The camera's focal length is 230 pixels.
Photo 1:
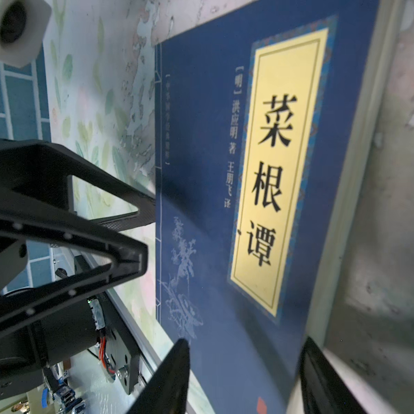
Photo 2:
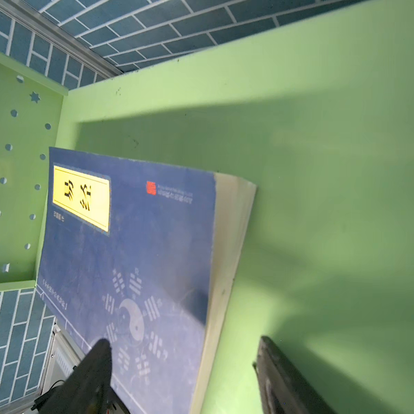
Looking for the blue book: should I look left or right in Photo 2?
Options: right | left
left
